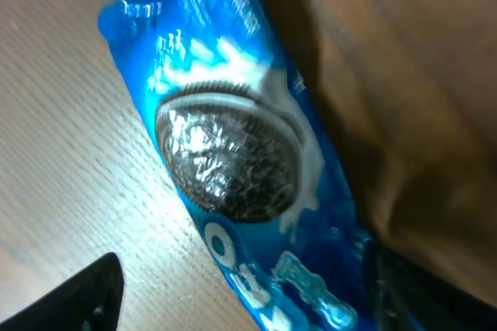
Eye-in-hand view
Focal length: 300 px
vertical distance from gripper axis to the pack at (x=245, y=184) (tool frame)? 3.0 centimeters up.
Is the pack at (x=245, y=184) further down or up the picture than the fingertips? Up.
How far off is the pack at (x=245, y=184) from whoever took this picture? 8.7 centimeters.
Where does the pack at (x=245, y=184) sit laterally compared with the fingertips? 0.4 centimeters right.
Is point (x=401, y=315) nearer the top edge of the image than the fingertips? No.
